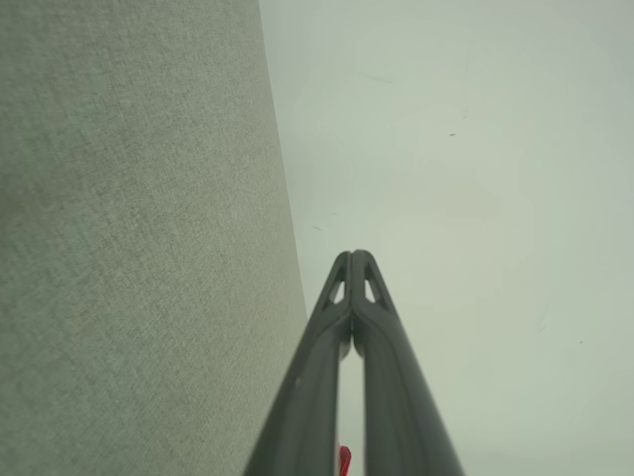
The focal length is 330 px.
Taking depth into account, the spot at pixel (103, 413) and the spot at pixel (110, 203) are 0.111 m apart.
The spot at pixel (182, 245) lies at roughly 0.246 m from the camera.
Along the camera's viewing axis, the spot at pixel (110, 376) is 0.179 m out.
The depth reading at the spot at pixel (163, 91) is 0.228 m.
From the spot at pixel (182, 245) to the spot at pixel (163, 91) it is 0.106 m.
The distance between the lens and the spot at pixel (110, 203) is 0.182 m.
